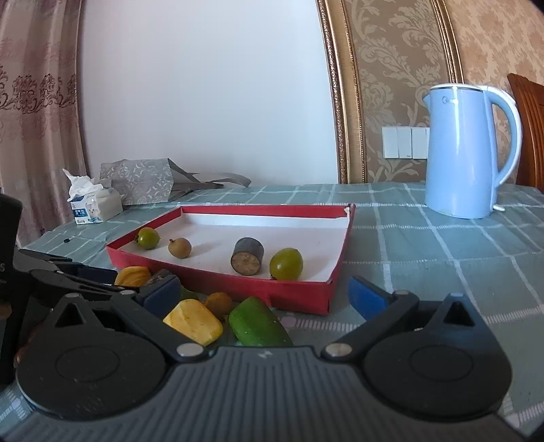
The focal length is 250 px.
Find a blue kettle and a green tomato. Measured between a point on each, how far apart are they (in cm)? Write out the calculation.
Blue kettle: pixel (465, 177), depth ≈ 32.6 cm
Green tomato: pixel (286, 264), depth ≈ 24.5 cm
Difference across the image ≈ 33.9 cm
Depth difference = 32.6 − 24.5 = 8.1 cm
Total distance = √(difference across the image² + depth difference²) = √(33.9² + 8.1²) = 34.9 cm
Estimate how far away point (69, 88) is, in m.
0.935
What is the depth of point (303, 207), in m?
0.381
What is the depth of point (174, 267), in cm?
25.2
